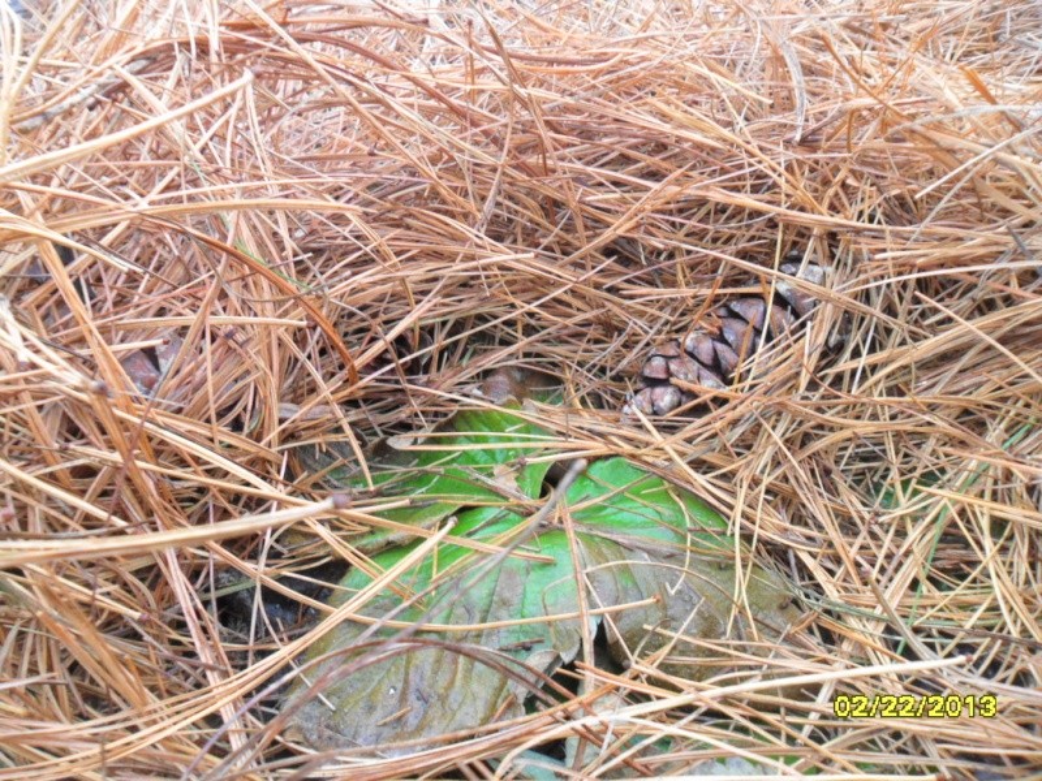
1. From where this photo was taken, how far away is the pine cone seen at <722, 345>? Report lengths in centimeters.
33.1 centimeters
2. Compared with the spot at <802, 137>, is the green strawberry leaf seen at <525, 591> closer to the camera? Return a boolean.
true
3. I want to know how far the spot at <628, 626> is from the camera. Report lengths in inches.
10.8 inches
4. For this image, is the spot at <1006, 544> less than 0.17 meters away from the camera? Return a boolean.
false
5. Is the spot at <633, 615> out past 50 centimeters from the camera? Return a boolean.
false
